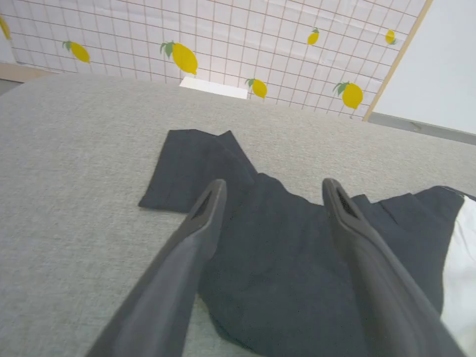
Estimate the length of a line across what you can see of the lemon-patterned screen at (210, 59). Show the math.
Actual size ≈ 129.1 cm
Edge pixels: (16, 59), (394, 59)
Apparent size = 394 - 16 = 378 px
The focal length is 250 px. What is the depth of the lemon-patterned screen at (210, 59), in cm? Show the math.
Distance from the camera = focal length * actual size / apparent size = 250 * 129.1 / 378 = 85.4 cm
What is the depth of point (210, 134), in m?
0.274
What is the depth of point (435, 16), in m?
0.863
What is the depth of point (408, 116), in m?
1.160
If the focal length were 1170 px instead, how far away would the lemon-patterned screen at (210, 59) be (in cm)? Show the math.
Distance from the camera = focal length * actual size / apparent size = 1170 * 129.1 / 378 = 399.6 cm
